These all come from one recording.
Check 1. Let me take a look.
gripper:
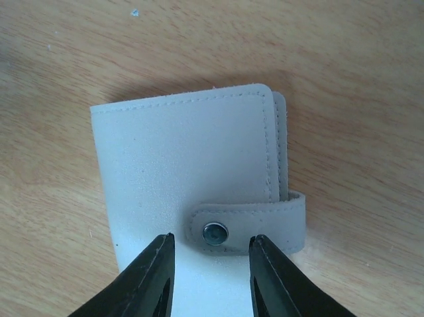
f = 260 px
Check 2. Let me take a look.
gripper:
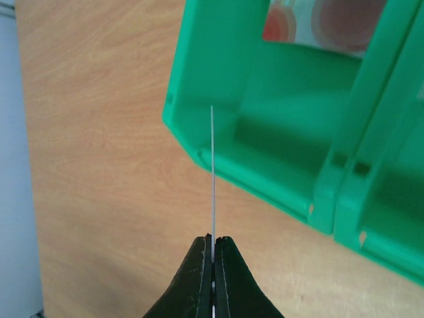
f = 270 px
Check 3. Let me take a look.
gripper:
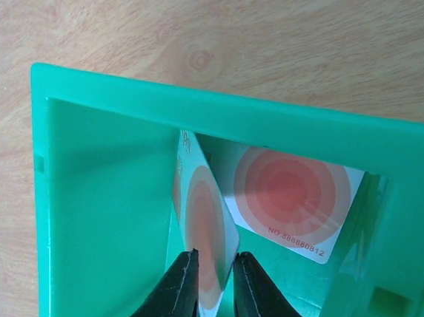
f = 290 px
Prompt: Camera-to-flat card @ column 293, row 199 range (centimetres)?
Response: About 13.3 cm from the camera.

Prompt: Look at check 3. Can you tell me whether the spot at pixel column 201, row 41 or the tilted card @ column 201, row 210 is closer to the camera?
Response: The tilted card @ column 201, row 210 is closer to the camera.

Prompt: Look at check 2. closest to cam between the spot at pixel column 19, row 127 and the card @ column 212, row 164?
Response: The card @ column 212, row 164 is in front.

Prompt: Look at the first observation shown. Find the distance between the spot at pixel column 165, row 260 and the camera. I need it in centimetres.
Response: It's roughly 8.6 cm from the lens.

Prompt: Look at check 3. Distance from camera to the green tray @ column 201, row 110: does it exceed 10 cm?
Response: No

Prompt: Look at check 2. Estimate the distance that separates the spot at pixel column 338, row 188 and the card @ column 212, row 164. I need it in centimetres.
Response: About 6.2 cm, straight-line.

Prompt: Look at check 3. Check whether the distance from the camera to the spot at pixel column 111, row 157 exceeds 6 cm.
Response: Yes

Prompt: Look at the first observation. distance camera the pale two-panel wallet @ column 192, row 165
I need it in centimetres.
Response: I'd say 9.7 cm.

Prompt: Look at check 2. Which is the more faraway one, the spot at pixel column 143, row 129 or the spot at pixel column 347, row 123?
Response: The spot at pixel column 143, row 129 lies farther out.

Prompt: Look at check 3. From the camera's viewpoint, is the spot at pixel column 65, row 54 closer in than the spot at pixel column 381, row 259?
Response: No

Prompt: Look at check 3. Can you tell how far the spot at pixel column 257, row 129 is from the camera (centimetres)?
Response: The depth is 6.4 cm.

